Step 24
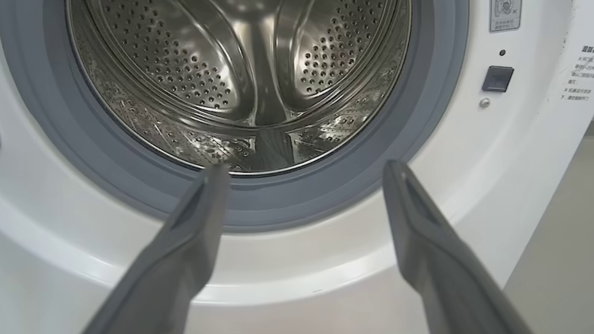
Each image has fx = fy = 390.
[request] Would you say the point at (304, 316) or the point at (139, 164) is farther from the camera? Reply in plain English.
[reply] Of the pair the point at (304, 316) and the point at (139, 164), the one farther out is the point at (304, 316).
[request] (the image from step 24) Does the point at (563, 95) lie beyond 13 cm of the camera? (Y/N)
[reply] Y
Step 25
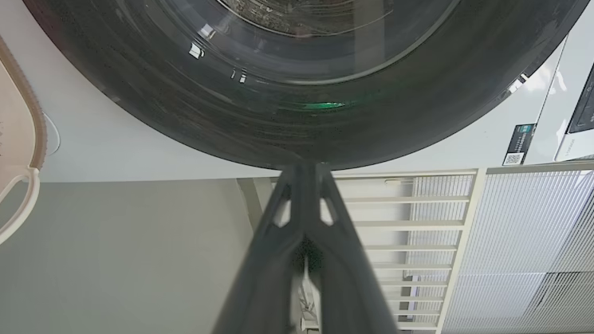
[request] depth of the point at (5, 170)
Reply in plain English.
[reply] By my estimate, the point at (5, 170) is 46 cm from the camera.
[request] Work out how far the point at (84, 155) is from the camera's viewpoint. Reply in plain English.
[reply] By my estimate, the point at (84, 155) is 50 cm from the camera.
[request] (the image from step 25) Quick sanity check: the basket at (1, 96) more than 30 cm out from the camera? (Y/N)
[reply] Y
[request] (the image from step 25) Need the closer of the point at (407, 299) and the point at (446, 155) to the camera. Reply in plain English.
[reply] Depth-wise, of the point at (407, 299) and the point at (446, 155), the nearer is the point at (446, 155).
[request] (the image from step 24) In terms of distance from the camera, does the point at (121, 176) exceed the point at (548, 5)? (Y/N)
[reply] Y
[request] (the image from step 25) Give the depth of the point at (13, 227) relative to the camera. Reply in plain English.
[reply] Seen from the camera, the point at (13, 227) lies at a depth of 41 cm.
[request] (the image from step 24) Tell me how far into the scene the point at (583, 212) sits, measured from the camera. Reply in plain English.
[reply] The range from the camera to the point at (583, 212) is 107 cm.
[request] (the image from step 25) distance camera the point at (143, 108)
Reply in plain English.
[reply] The estimated depth of the point at (143, 108) from the camera is 41 cm.
